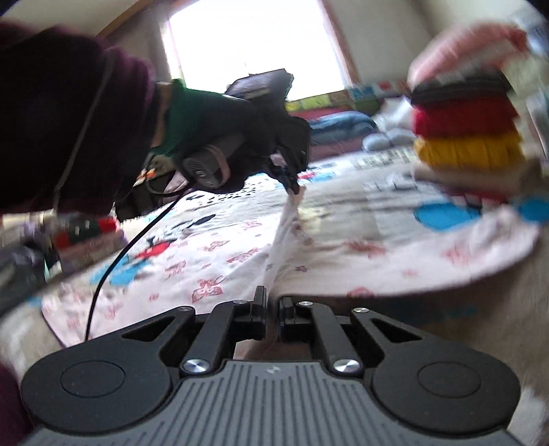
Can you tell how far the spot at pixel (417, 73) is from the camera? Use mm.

~697 mm

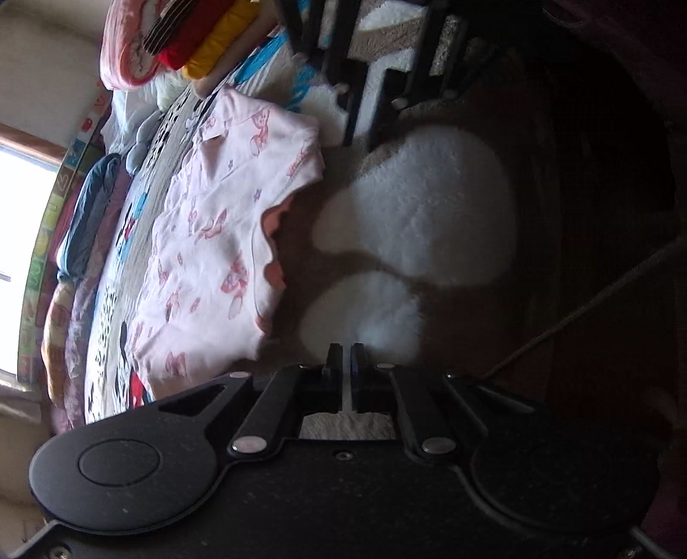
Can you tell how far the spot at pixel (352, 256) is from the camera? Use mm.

~162 mm

